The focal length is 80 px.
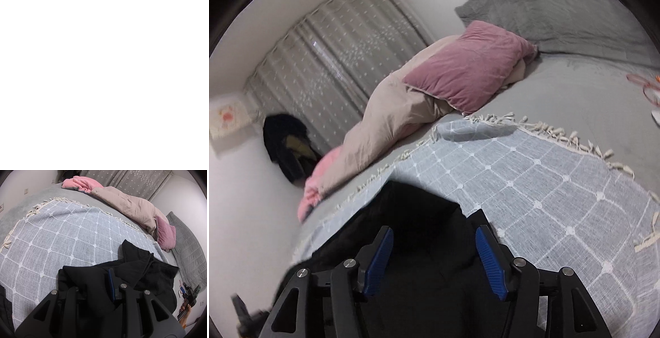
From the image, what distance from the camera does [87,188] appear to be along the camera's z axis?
52.4 centimetres

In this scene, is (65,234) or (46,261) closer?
(46,261)

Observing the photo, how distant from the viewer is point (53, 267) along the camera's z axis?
0.497ft

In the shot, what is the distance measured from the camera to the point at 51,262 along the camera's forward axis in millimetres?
155

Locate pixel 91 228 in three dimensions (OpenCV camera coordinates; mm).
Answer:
(-33, -95, 290)

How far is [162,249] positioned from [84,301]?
1.012m

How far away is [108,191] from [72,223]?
602 millimetres

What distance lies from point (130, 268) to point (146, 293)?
4.53 inches

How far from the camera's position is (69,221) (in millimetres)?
254

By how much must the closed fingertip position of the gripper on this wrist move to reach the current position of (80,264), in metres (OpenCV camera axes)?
(-0.049, -0.009, 0.059)

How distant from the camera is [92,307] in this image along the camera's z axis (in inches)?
2.75

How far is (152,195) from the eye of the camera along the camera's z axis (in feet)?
5.200

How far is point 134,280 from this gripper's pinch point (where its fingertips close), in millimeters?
79

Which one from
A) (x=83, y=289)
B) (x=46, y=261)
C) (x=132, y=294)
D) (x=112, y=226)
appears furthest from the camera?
(x=112, y=226)

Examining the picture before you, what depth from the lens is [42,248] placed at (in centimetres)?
15.8

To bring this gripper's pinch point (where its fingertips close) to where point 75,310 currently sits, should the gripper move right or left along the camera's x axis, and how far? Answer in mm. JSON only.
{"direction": "left", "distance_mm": 19}

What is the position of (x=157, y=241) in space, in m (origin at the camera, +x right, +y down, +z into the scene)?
(0.649, -0.134, 0.731)

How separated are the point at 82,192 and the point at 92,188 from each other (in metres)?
0.098

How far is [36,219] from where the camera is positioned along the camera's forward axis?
7.07 inches

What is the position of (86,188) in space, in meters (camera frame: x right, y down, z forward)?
(-0.122, -0.579, 0.524)

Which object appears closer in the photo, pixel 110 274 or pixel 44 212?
pixel 110 274

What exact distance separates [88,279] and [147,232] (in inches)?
35.45

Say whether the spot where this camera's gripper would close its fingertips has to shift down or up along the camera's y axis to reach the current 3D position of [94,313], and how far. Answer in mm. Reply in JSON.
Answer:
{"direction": "down", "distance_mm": 29}

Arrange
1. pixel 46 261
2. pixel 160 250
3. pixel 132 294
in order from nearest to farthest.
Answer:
pixel 132 294, pixel 46 261, pixel 160 250

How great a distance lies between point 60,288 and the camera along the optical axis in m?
0.121

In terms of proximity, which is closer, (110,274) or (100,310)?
(100,310)

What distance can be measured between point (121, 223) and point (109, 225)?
141 mm
